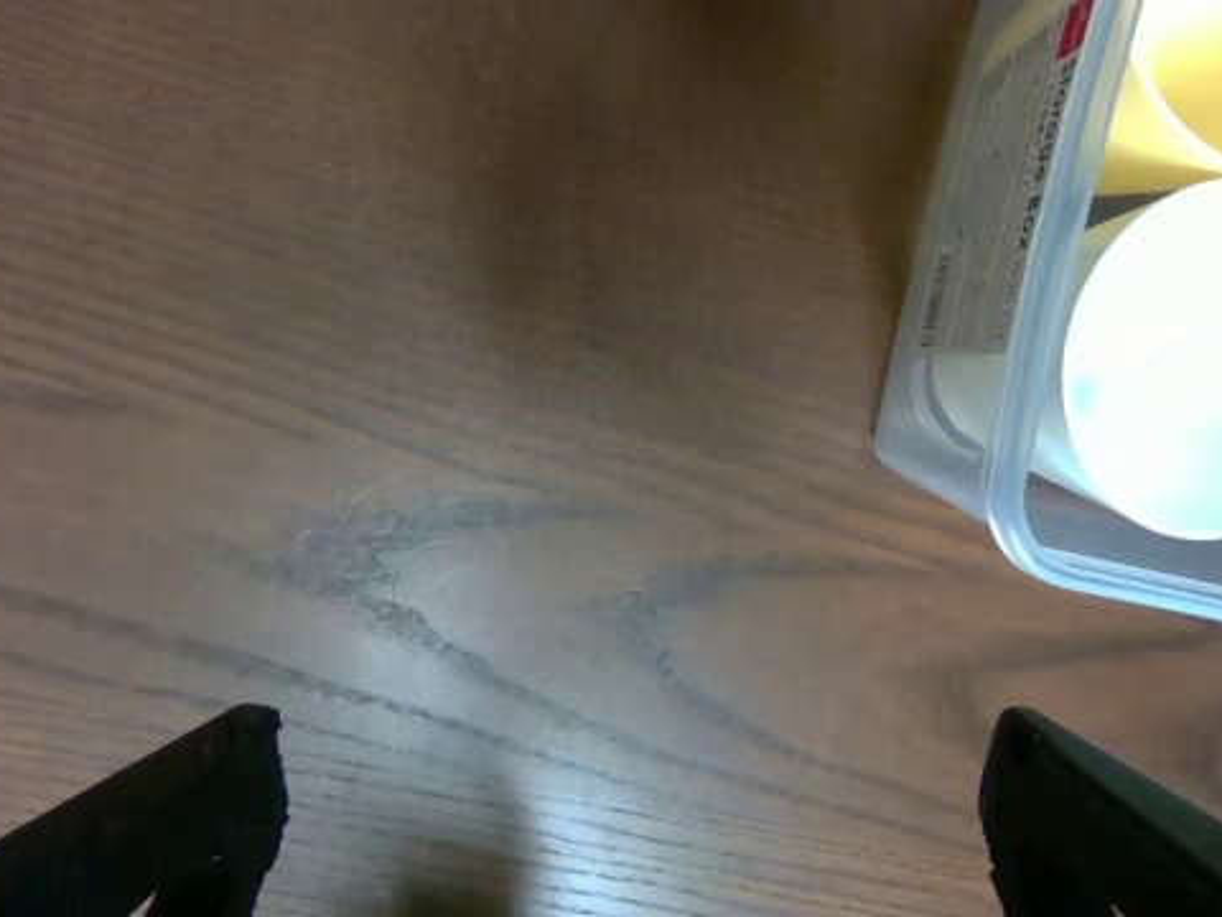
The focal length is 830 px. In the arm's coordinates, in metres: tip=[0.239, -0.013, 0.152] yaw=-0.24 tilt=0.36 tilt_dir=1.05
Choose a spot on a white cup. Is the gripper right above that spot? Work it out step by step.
White cup: at (1218, 378)
Going straight down, the gripper lands at: (564, 517)
Error right in the picture ≈ 0.145 m
Error up in the picture ≈ 0.045 m
Picture right, in the arm's axes = (cos(yaw), sin(yaw)) = (cos(-0.24), sin(-0.24)) = (0.971, -0.238)
Picture up, in the arm's axes = (-sin(yaw), cos(yaw)) = (0.238, 0.971)
Move = error right × picture right + error up × picture up = 0.145 × (0.971, -0.238) + 0.045 × (0.238, 0.971) = (0.152, 0.009) m
New position = tip + move = (0.239, -0.013) + (0.152, 0.009) = (0.391, -0.004) m
Distance to move = √(0.152² + 0.009²) = 0.152 m
Lined up (within 0.02 m)? 0.152 ≥ 0.02, so no
